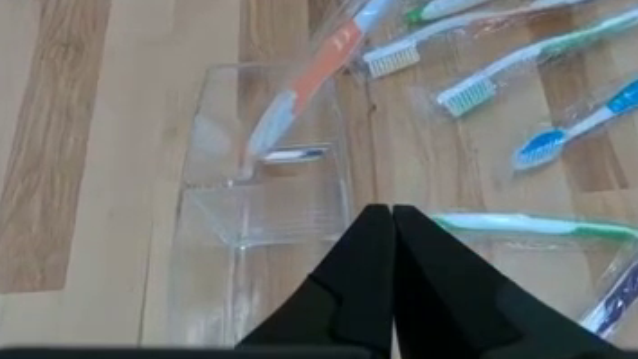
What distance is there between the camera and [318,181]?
1.019 feet

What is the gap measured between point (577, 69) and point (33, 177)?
310mm

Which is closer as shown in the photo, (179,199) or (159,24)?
(179,199)

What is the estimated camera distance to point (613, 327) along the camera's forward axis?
10.42 inches

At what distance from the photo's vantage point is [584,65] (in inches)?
12.59

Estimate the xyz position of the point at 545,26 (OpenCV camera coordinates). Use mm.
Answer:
(133, -90, 333)

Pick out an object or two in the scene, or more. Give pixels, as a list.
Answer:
- orange toothbrush [350, 29]

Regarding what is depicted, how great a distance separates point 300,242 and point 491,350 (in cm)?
24.2

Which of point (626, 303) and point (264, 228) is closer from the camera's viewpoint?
point (626, 303)

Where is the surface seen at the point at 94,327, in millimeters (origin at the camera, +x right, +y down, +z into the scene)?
(-109, 71, 293)

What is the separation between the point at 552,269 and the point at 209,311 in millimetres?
166

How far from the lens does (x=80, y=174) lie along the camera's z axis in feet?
1.073

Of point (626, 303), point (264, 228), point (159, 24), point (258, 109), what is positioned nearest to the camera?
point (626, 303)

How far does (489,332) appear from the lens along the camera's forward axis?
2.46 inches

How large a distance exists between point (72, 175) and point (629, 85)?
309mm

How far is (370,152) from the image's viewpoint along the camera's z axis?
31.4 cm

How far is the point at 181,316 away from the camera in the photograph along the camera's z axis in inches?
11.47

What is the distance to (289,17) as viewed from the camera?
35.5cm
